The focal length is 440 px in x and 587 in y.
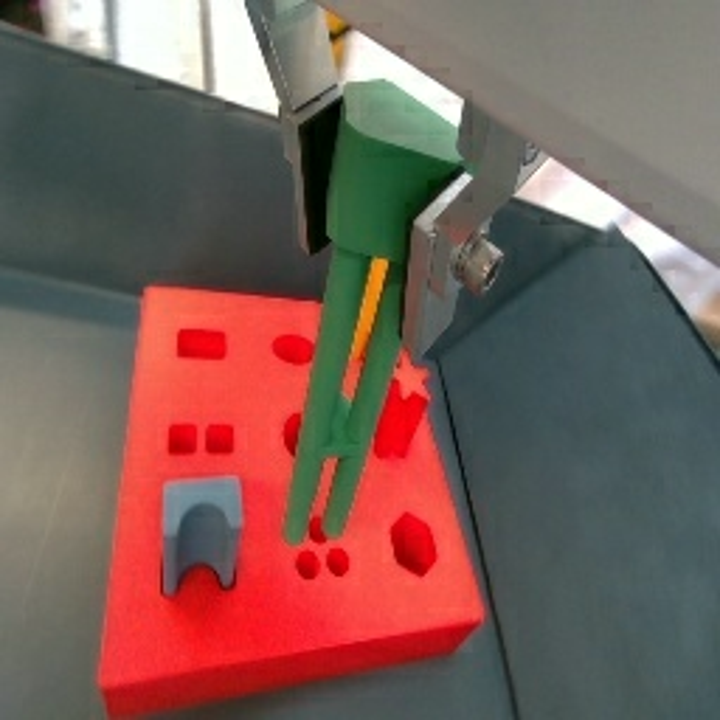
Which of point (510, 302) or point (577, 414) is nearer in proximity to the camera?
point (577, 414)

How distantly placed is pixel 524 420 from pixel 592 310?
0.104 metres

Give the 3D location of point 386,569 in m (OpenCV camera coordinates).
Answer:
(0.023, 0.104, 0.290)

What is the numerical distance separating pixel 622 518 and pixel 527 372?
0.133 m

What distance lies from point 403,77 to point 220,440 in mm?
345

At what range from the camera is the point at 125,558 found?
0.247 m

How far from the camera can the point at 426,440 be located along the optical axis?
0.363m

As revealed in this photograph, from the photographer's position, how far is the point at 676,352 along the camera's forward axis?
0.356 meters

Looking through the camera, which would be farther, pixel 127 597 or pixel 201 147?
pixel 201 147

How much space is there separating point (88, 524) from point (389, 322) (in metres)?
0.263

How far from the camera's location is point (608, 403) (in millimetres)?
368

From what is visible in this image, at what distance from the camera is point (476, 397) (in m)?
0.447

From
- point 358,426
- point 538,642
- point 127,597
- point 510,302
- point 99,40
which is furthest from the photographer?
point 510,302

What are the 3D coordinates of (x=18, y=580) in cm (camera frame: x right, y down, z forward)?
(-20.7, 10.3, 27.0)

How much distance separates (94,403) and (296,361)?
0.166m

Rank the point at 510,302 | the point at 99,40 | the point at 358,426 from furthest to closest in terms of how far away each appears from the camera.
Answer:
1. the point at 510,302
2. the point at 99,40
3. the point at 358,426

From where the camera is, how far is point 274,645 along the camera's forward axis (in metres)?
0.246

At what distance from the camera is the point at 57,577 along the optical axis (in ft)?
0.907

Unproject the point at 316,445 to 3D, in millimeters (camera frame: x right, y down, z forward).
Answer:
(-14, 26, 177)

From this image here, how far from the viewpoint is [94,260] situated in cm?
40.2

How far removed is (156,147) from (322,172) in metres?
0.292

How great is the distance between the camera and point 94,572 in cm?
28.4

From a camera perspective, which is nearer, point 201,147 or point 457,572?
point 457,572
